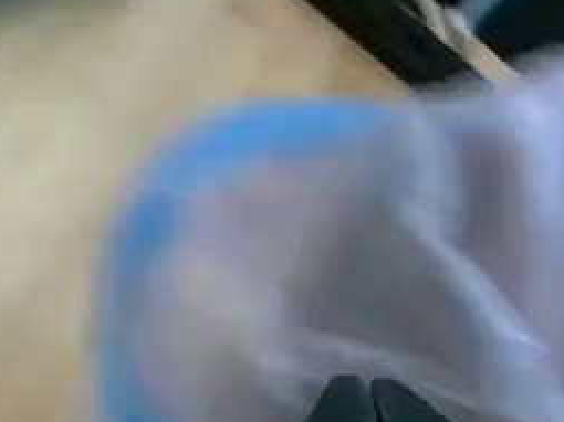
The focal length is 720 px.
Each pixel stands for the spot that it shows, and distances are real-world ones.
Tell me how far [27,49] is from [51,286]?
0.151m

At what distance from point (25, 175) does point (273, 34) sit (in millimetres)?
267

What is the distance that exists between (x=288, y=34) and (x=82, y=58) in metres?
0.198

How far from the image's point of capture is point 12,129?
14.89 inches

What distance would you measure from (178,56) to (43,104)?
11.6cm

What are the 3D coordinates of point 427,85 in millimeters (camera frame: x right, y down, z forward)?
(130, -110, 645)

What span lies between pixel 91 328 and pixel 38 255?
0.043 meters

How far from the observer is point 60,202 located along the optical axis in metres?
0.369

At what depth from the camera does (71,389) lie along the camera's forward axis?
31.2cm

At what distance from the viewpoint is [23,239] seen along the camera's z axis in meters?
0.344

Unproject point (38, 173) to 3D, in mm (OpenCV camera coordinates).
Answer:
(-123, -18, 371)

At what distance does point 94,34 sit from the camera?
455mm

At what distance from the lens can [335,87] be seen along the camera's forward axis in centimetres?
57.9

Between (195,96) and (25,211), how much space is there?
158 mm

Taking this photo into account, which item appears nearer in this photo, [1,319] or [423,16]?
[1,319]

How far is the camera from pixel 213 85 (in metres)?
0.493

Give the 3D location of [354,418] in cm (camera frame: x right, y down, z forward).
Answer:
(0.9, 2.5, 8.4)

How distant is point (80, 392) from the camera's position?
31.4 centimetres

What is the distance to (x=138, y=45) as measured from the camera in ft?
1.552

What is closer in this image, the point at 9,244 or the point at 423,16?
the point at 9,244
